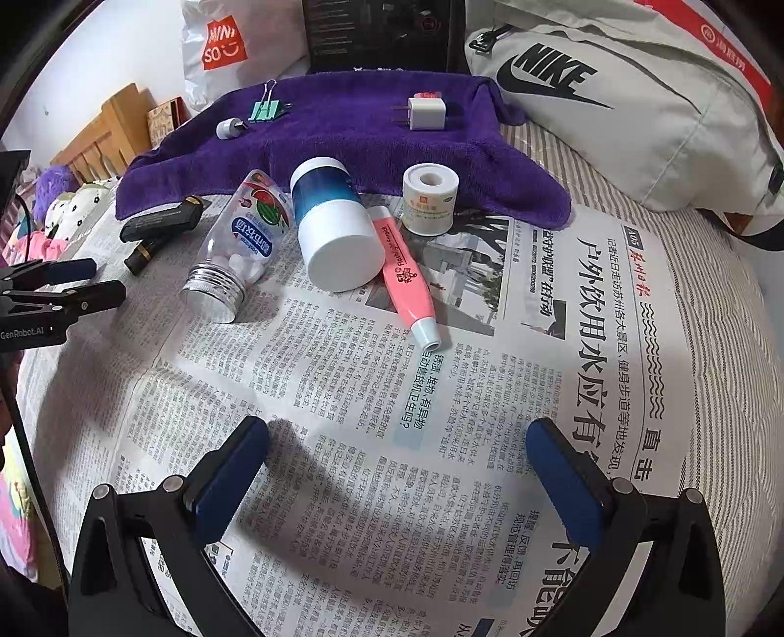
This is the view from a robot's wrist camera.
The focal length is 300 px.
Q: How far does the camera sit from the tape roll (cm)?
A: 13 centimeters
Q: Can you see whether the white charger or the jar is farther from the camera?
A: The white charger
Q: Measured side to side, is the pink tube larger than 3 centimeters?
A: No
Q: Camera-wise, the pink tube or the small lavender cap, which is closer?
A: The pink tube
